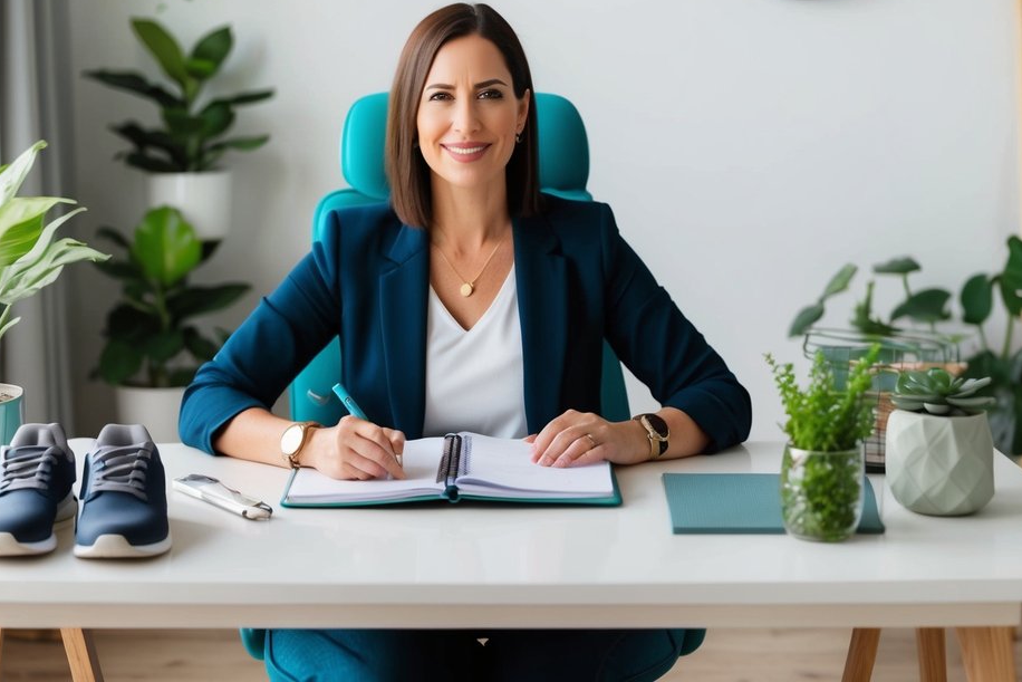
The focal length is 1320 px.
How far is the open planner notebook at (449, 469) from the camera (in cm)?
148.4
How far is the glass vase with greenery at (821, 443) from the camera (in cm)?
133.2
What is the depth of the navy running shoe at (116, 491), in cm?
132.6
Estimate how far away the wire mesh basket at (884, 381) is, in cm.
158.0
